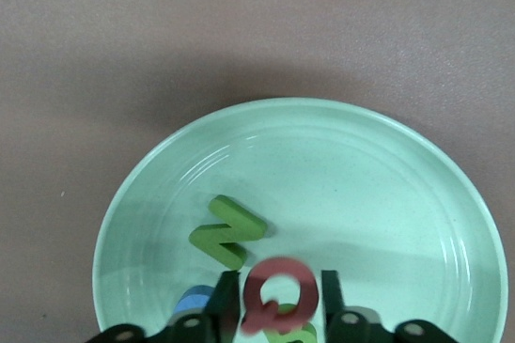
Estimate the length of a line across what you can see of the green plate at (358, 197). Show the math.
Actual size ≈ 17.4 cm
Opposite edges: (110, 206), (499, 238)
Apparent size = sqrt((499 - 110)^2 + (238 - 206)^2) = 390 px
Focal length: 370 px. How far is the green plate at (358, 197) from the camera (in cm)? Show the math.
Distance = focal length * actual size / apparent size = 370 * 17.4 / 390 = 16.5 cm
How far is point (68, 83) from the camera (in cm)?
18.1
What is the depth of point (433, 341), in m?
0.102
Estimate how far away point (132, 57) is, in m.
0.176
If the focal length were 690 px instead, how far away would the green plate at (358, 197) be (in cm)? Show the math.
Distance = focal length * actual size / apparent size = 690 * 17.4 / 390 = 30.8 cm
